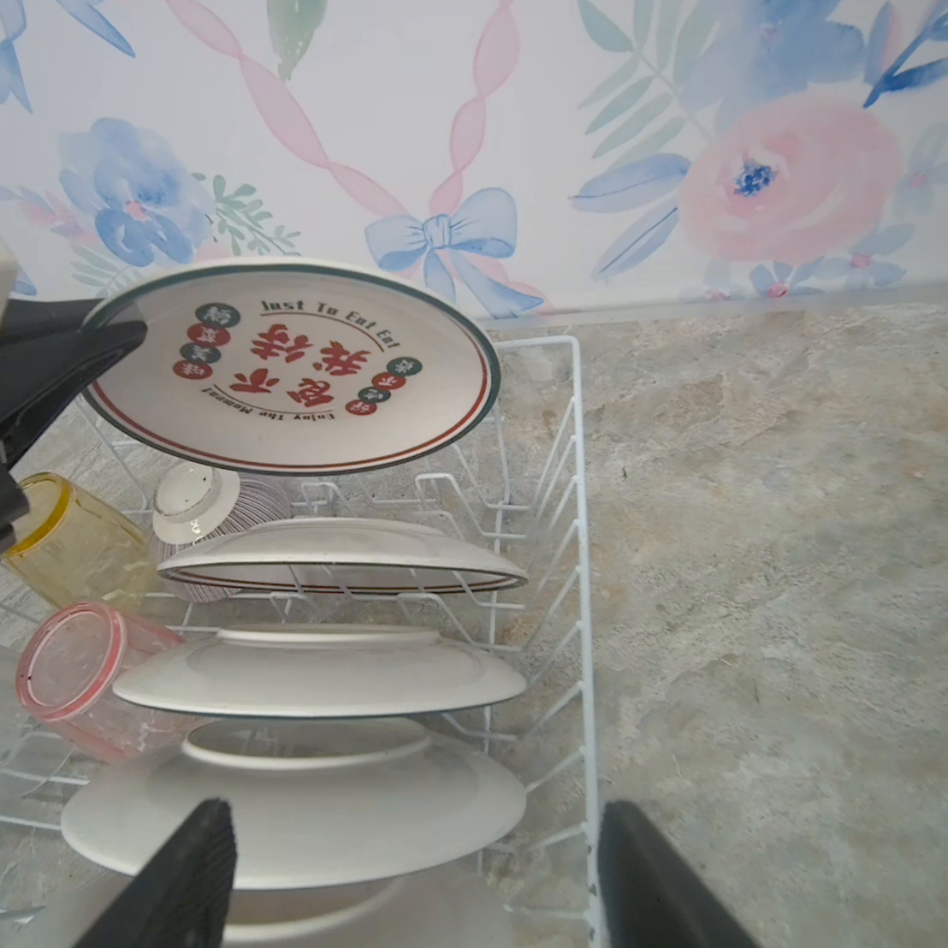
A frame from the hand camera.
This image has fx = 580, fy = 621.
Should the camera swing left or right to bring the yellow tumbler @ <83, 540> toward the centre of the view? left
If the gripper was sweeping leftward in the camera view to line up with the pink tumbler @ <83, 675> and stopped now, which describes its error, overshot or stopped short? stopped short
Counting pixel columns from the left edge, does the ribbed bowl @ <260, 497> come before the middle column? yes
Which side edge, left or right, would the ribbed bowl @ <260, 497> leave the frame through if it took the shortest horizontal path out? left
